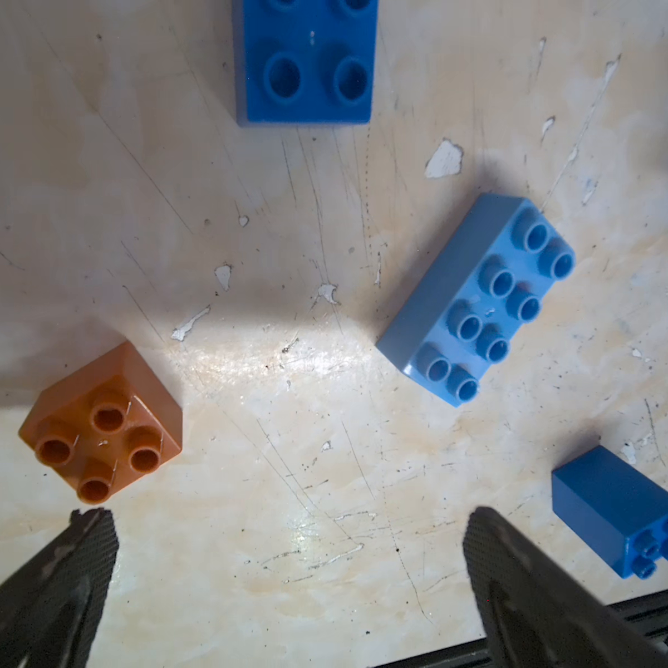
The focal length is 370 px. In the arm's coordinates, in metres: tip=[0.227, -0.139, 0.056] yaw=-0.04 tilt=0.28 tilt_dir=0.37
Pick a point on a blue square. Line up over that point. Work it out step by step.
Blue square: pixel (505, 256)
Spot straight below the gripper: (253, 420)
Offset right in the image ≈ 0.079 m
Offset up in the image ≈ 0.056 m
Image right, in the arm's axes = (cos(yaw), sin(yaw)) = (cos(-0.04), sin(-0.04)) = (0.999, -0.040)
Image up, in the arm's axes = (-sin(yaw), cos(yaw)) = (0.040, 0.999)
Move = offset right * image right + offset up * image up = 0.079 * (0.999, -0.040) + 0.056 * (0.040, 0.999) = (0.081, 0.053) m
New position = tip + move = (0.227, -0.139) + (0.081, 0.053) = (0.308, -0.086) m
Length of the move = sqrt(0.081^2 + 0.053^2) = 0.097 m
Lined up to begin with (within 0.02 m)? 0.097 >= 0.02, so no
